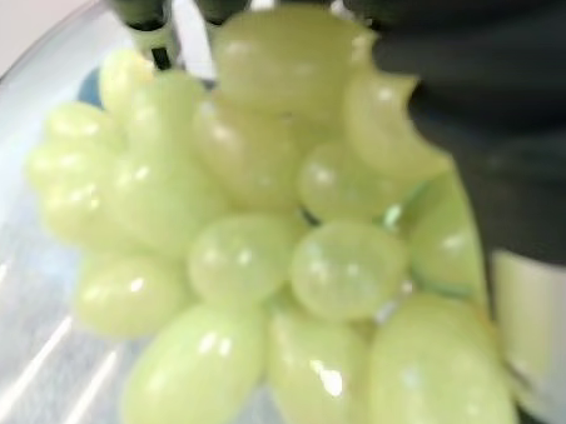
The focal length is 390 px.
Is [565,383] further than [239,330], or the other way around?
[239,330]

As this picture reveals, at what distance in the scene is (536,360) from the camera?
0.075 metres

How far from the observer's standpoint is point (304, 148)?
101 millimetres

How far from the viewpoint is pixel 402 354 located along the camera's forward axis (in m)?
0.098

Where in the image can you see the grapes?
[264, 257]

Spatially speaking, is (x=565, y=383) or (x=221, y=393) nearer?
(x=565, y=383)

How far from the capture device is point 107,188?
0.415 ft

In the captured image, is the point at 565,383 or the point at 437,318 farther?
the point at 437,318

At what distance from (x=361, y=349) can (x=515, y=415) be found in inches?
1.44

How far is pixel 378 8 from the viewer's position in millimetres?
55

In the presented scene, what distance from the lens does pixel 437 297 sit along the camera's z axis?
108 millimetres

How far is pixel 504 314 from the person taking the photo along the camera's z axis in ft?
0.241

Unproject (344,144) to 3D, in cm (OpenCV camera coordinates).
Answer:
(1.5, -1.7, 9.7)

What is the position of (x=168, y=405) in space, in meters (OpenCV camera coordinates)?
(-0.033, 0.055, 0.109)

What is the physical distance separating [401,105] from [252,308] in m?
0.076

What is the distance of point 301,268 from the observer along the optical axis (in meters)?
0.108

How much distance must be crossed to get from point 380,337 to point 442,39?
0.079 metres

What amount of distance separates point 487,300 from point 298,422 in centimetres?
6.5
